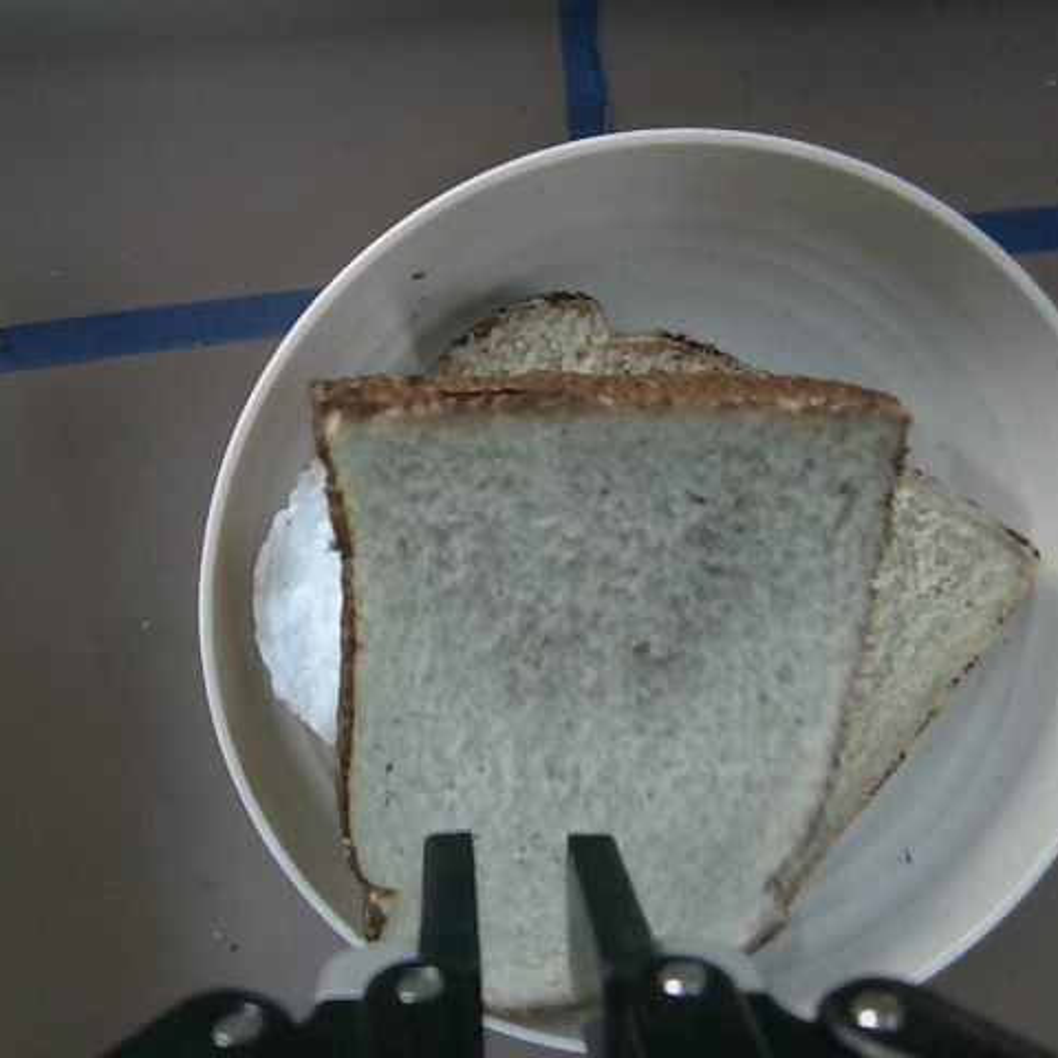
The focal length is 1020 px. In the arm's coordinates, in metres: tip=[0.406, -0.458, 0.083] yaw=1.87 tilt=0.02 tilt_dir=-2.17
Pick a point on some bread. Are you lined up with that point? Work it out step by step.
Bread: pixel (602, 629)
Spot straight below the gripper: (505, 797)
Error right in the picture ≈ 0.018 m
Error up in the picture ≈ 0.036 m
Picture right, in the arm's axes = (cos(yaw), sin(yaw)) = (cos(1.87), sin(1.87)) = (-0.295, 0.956)
Picture up, in the arm's axes = (-sin(yaw), cos(yaw)) = (-0.956, -0.295)
Move = error right · picture right + error up · picture up = 0.018 · (-0.295, 0.956) + 0.036 · (-0.956, -0.295) = (-0.040, 0.007) m
Goal = tip + move = (0.406, -0.458) + (-0.040, 0.007) = (0.366, -0.451) m
Distance to move = √((-0.040)² + 0.007²) = 0.041 m
Lined up (within 0.02 m)? 0.041 ≥ 0.02, so no
